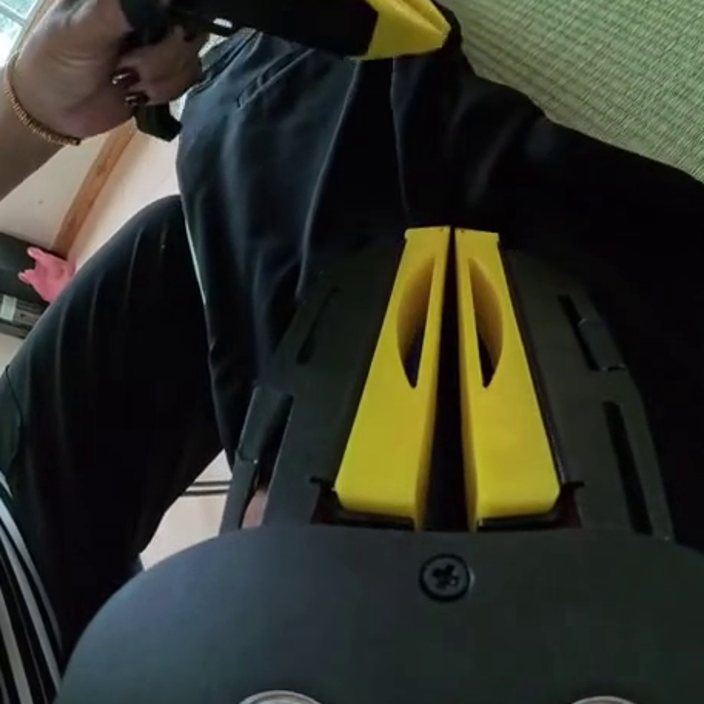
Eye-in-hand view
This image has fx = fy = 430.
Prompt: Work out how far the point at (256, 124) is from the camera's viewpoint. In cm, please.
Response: 28.9 cm.

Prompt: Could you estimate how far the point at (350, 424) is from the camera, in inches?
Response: 3.0 in.

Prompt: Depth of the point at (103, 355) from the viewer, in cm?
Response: 35.6 cm.

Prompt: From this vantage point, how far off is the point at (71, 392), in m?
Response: 0.351 m.

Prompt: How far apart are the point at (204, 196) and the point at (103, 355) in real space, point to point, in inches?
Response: 6.7 in.

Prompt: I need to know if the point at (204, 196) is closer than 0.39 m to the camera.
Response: Yes.

